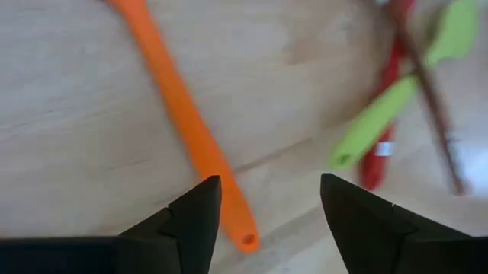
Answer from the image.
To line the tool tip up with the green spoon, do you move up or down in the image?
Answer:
up
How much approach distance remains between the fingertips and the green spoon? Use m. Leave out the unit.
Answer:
0.121
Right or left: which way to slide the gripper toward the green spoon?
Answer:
right
